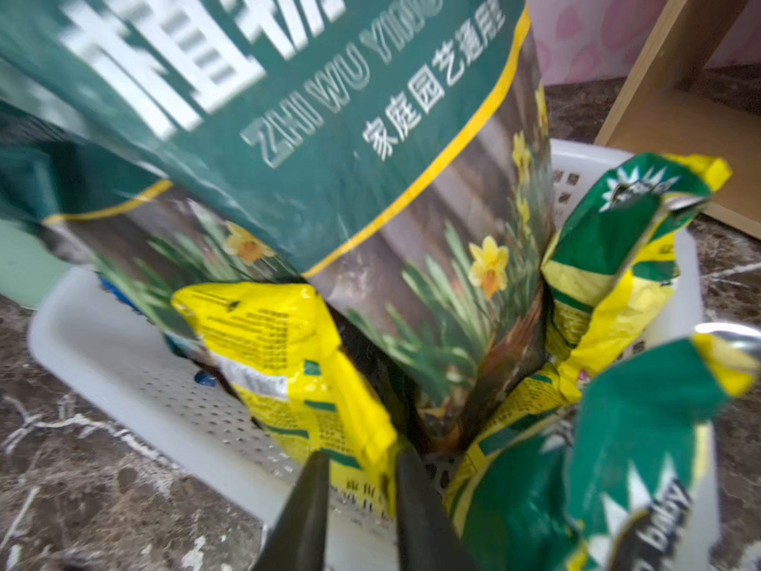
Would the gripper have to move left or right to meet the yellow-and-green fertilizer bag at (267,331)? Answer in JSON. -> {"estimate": "left"}
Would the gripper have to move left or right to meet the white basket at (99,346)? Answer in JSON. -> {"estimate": "left"}
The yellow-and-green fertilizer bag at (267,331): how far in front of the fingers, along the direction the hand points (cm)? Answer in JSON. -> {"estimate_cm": 2.3}
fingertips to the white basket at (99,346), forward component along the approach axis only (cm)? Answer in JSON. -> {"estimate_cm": 10.1}
